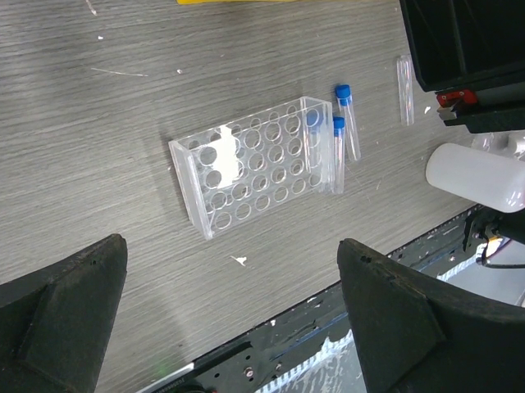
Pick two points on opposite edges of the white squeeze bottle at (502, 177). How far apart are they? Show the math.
Real span ≈ 5.8 cm
Opposite edges: (494, 209), (508, 158)
Apparent span = √((508 - 494)² + (209 - 158)²) = 53 px
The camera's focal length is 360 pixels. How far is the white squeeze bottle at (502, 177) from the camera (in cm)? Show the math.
Distance from the camera = focal length · real span / apparent span = 360 · 5.8 / 53 = 39.4 cm
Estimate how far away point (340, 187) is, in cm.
37.7
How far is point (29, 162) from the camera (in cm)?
22.8
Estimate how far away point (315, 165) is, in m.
0.345
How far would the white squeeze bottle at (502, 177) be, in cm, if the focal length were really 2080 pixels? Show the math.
Distance from the camera = focal length · real span / apparent span = 2080 · 5.8 / 53 = 227.6 cm
